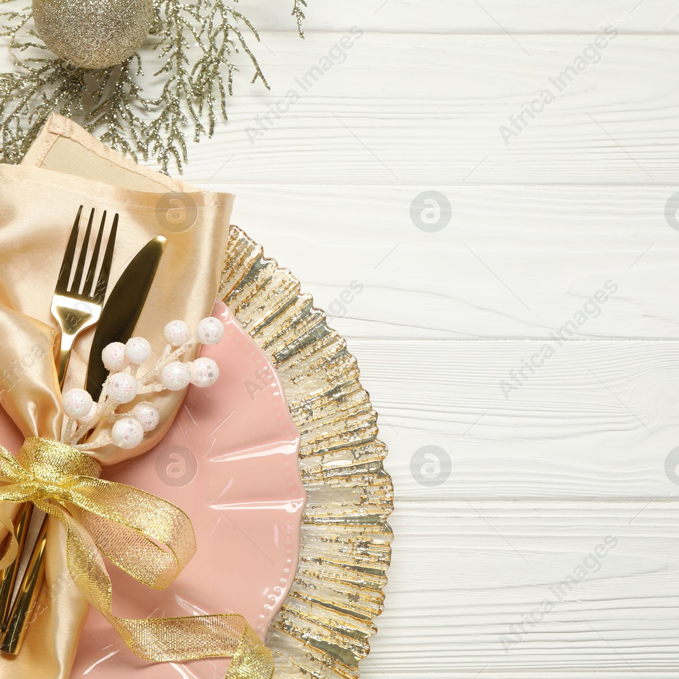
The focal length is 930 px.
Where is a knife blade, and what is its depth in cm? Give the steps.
Pixel: (122, 310)
Endpoints: (85, 389), (156, 236)
Size in pixels = √((156 - 85)² + (389 - 236)²) = 169 px
True size ≈ 8.0 cm
Depth = focal length × true size / size in pixels = 930 × 8.0 / 169 = 44.0 cm
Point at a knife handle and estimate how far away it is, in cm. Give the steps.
Pixel: (27, 595)
Endpoints: (8, 653), (49, 517)
Size in pixels = √((49 - 8)² + (653 - 517)²) = 142 px
True size ≈ 6.3 cm
Depth = focal length × true size / size in pixels = 930 × 6.3 / 142 = 41.3 cm
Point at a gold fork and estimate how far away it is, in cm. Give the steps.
Pixel: (72, 322)
Endpoints: (5, 651), (93, 209)
Size in pixels = √((93 - 5)² + (651 - 209)²) = 451 px
True size ≈ 21.4 cm
Depth = focal length × true size / size in pixels = 930 × 21.4 / 451 = 44.1 cm
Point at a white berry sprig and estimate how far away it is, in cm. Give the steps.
Pixel: (140, 385)
Endpoints: (63, 440), (222, 322)
Size in pixels = √((222 - 63)² + (440 - 322)²) = 198 px
True size ≈ 8.7 cm
Depth = focal length × true size / size in pixels = 930 × 8.7 / 198 = 40.9 cm
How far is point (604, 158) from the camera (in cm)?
55.9
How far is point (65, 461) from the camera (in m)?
0.402
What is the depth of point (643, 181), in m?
0.559
